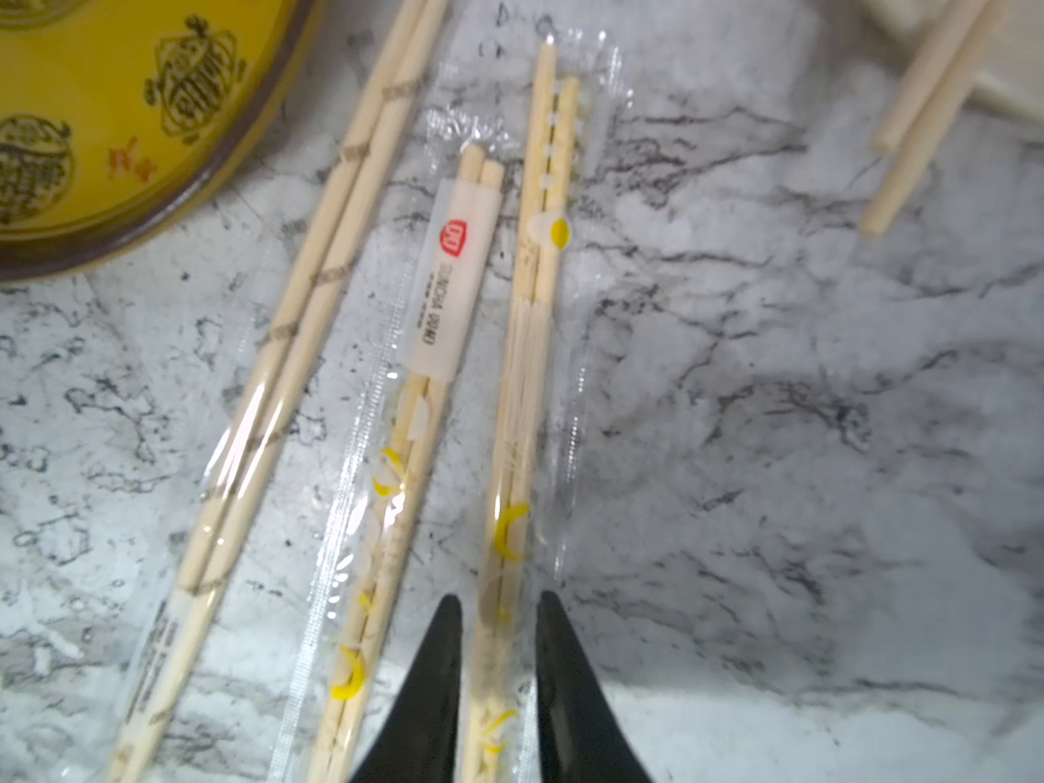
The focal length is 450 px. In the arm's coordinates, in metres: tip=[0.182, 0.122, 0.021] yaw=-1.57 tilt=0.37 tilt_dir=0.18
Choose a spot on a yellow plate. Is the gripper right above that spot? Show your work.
Yellow plate: pixel (73, 102)
Where the gripper would land: (505, 599)
Error right in the image ~ -0.093 m
Error up in the image ~ 0.102 m
Image right, in the arm's axes = (cos(yaw), sin(yaw)) = (cos(-1.57), sin(-1.57)) = (0.001, -1.000)
Image up, in the arm's axes = (-sin(yaw), cos(yaw)) = (1.000, 0.001)
Move = error right * image right + error up * image up = -0.093 * (0.001, -1.000) + 0.102 * (1.000, 0.001) = (0.102, 0.093) m
Goal = tip + move = (0.182, 0.122) + (0.102, 0.093) = (0.284, 0.215) m
Length of the move = sqrt(0.102**2 + 0.093**2) = 0.138 m
Lined up (within 0.02 m)? 0.138 >= 0.02, so no
